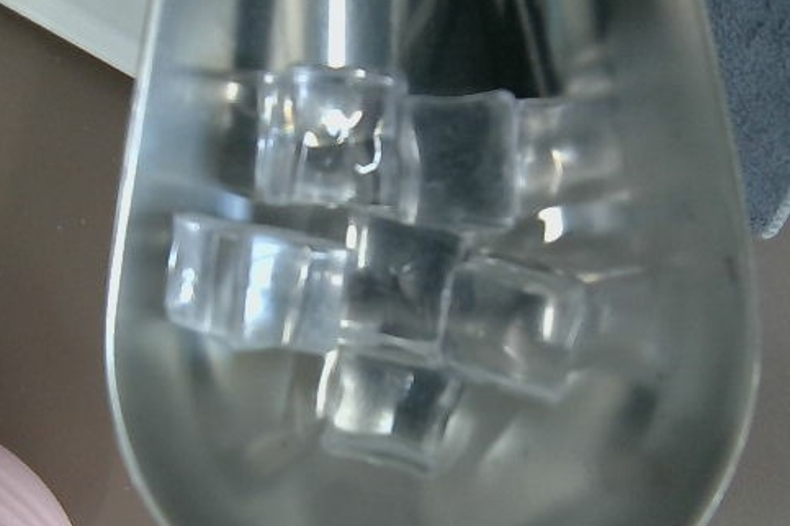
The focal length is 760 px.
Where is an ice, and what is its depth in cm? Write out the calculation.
Position in the image: (259, 288)
Edge pixels: (245, 348), (264, 227)
Size in pixels = √((264 − 245)² + (348 − 227)²) = 122 px
Physical size ≈ 2.8 cm
Distance from the camera = focal length × physical size ÷ size in pixels = 760 × 2.8 ÷ 122 = 17.4 cm
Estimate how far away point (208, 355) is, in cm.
17.3
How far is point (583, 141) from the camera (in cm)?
19.7
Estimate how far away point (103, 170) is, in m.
0.293
